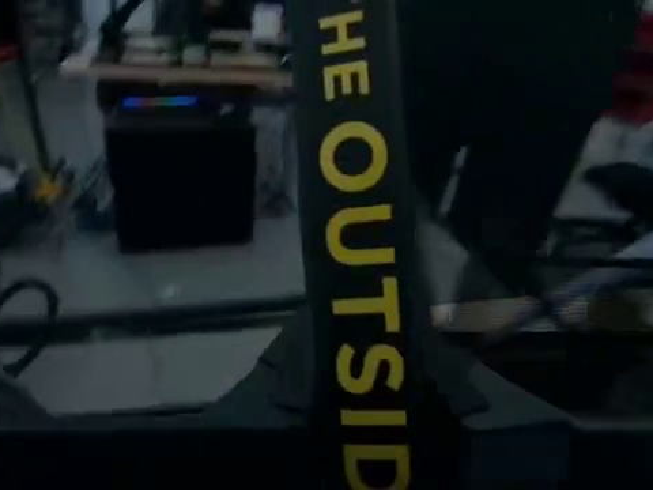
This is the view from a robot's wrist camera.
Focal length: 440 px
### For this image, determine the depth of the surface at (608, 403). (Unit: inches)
About 11.8 in

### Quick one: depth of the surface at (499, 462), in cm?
About 4.9 cm

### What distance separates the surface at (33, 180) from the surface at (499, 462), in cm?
About 243.5 cm

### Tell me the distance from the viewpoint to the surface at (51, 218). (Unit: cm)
About 202.5 cm

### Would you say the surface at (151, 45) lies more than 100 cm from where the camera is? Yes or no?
Yes

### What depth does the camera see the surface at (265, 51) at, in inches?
About 90.9 in

